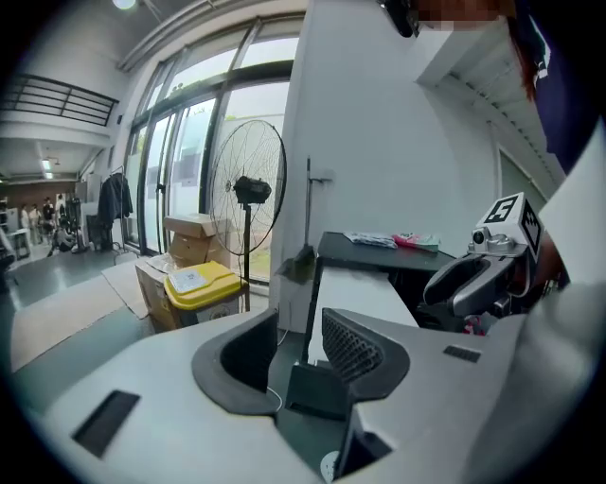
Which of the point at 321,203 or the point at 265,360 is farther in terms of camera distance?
the point at 321,203

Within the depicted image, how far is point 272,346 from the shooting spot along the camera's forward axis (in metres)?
0.097

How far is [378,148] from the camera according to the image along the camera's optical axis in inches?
36.59

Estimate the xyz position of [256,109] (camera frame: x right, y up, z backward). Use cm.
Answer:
(-53.4, 151.8, -128.6)

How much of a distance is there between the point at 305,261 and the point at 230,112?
6.505 ft

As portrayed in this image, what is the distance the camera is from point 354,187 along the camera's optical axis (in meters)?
1.006

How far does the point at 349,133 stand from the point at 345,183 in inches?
16.33

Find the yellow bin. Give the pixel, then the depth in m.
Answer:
(200, 285), 0.615 m

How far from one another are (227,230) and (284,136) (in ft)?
3.116

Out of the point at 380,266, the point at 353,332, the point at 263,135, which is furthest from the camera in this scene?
the point at 263,135

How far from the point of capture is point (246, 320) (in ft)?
0.277

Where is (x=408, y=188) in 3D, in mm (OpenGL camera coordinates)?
(842, 401, -950)

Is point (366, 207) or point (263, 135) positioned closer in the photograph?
point (366, 207)

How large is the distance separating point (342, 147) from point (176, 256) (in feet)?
5.581

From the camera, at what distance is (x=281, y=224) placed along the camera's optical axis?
1.091 metres

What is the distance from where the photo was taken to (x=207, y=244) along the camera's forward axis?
3.380ft

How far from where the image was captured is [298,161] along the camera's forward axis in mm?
1017

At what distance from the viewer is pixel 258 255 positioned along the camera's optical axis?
5.663 ft
